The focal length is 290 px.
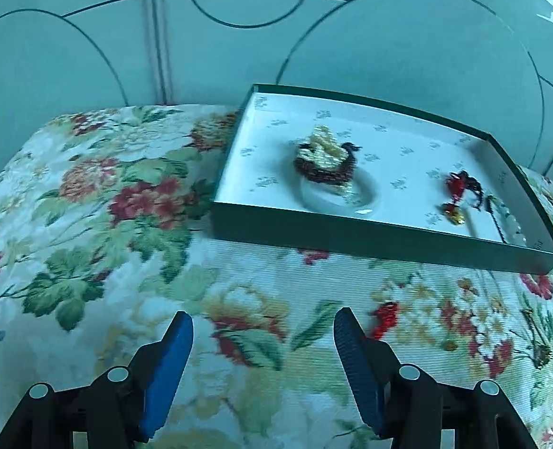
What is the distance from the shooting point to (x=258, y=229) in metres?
0.189

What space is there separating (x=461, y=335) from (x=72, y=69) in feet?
1.896

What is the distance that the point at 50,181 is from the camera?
23.7cm

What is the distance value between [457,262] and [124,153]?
0.327 m

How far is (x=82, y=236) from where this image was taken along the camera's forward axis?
0.194 m

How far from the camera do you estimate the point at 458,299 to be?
18.1 cm

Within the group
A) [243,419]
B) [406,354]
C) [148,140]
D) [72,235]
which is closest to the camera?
[243,419]

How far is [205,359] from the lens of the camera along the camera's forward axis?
0.474 ft

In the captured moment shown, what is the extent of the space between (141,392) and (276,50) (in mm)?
385

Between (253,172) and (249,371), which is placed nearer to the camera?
(249,371)

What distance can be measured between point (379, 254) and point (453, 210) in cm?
10.5

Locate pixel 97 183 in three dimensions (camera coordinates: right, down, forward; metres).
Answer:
(-0.169, -0.042, 0.237)

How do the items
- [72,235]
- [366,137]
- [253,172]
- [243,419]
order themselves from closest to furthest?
1. [243,419]
2. [72,235]
3. [253,172]
4. [366,137]

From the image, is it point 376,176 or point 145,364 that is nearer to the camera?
point 145,364

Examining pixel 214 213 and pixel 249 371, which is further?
pixel 214 213

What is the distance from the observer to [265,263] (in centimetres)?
19.2

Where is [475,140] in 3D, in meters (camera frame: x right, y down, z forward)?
(0.280, -0.122, 0.327)

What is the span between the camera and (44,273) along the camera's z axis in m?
0.167

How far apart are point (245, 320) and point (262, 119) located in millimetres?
239

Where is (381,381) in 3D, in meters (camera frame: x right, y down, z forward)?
(0.031, 0.045, 0.071)

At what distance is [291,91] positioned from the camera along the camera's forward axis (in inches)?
12.56

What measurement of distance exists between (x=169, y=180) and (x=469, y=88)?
1.395 ft

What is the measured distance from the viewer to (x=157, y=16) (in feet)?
0.945
